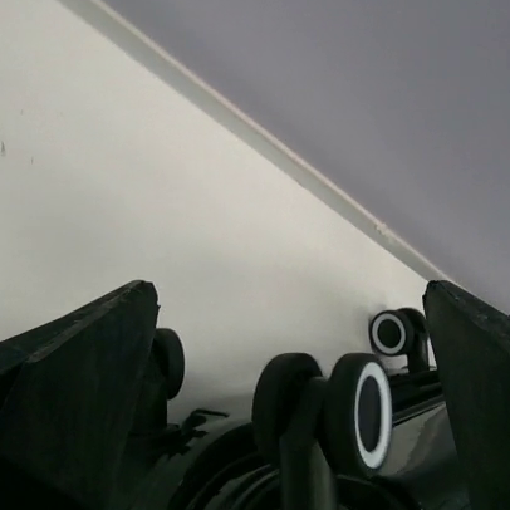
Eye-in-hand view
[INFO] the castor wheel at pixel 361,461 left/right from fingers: right by 2.6 centimeters
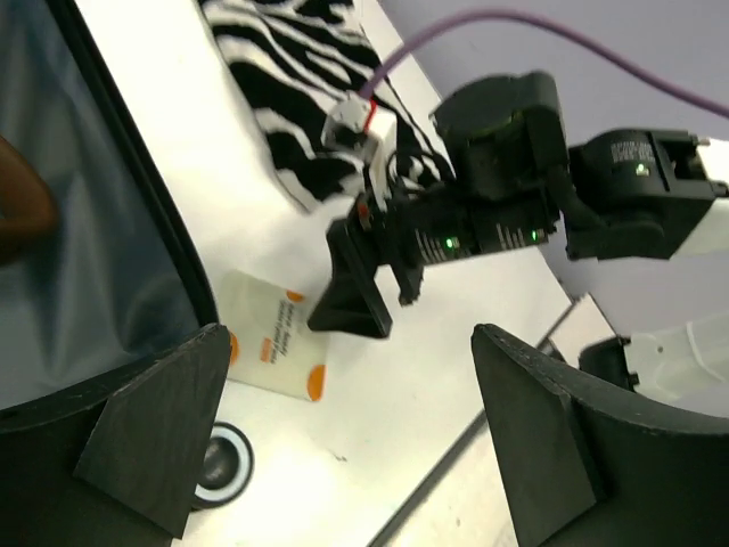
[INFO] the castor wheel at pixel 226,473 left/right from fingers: left by 8.8 centimeters
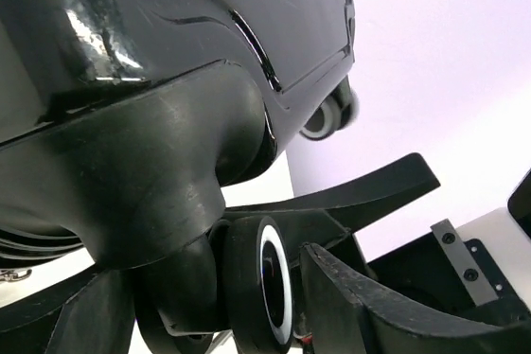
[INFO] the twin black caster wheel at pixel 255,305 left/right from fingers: right by 1.3 centimeters
